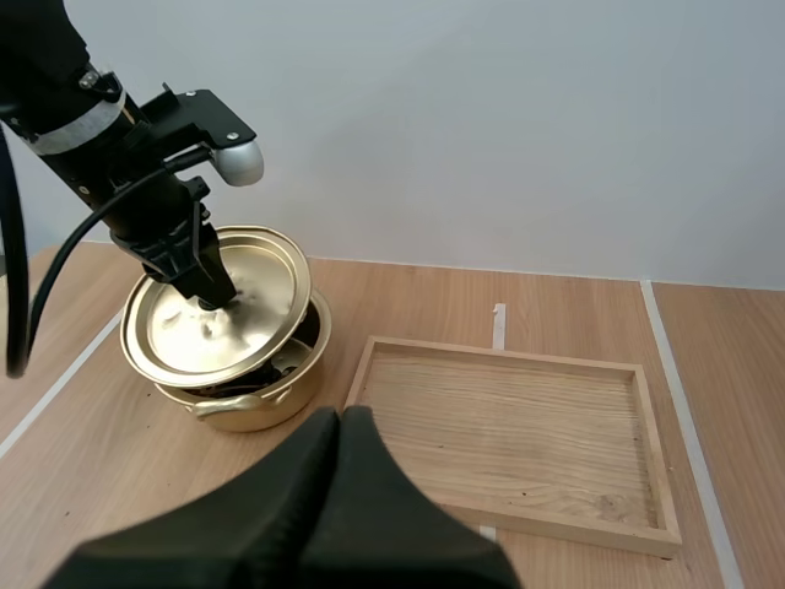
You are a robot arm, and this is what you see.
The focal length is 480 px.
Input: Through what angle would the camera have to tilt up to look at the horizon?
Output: ~41 deg
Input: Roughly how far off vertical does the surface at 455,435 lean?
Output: ~90 deg
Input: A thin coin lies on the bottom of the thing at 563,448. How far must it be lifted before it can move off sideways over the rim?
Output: ~15 millimetres
